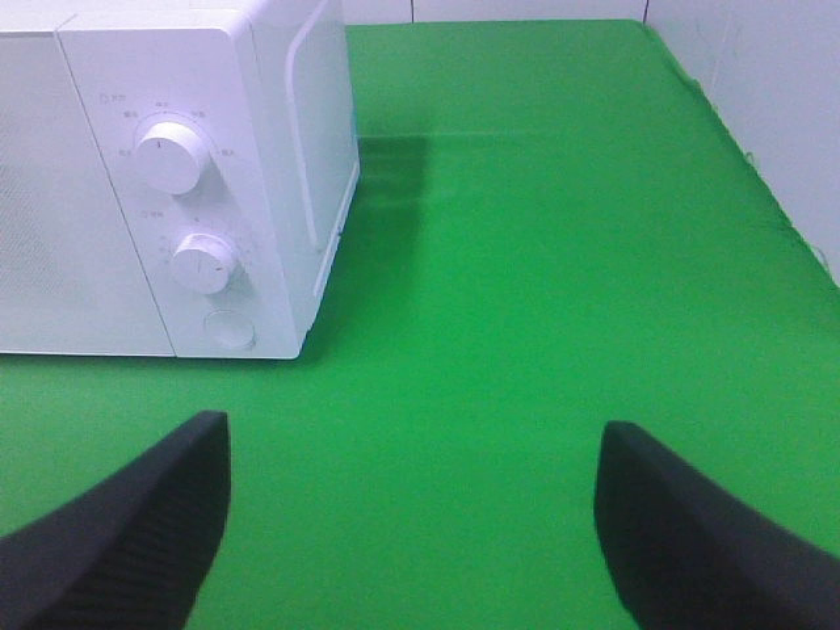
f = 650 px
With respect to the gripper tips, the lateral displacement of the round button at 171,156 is 13.1 centimeters to the left.
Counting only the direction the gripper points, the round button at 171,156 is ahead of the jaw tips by 26.7 centimeters.
